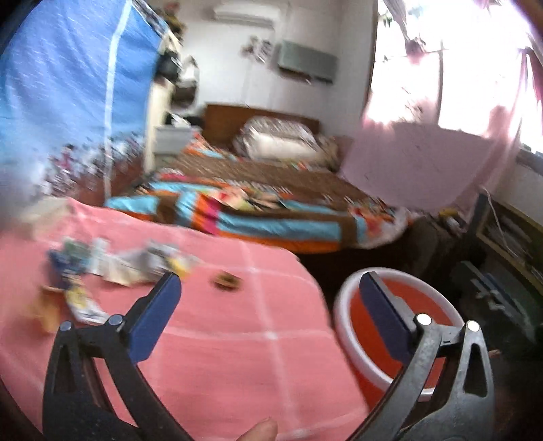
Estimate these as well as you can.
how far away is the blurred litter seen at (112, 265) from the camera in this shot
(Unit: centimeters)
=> 19.2
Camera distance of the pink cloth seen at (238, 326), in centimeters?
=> 17.9
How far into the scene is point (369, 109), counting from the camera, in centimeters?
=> 147.0
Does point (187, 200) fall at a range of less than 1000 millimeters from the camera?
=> yes
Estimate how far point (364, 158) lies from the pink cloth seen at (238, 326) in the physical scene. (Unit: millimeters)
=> 1654
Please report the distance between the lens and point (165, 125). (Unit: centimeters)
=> 191.3
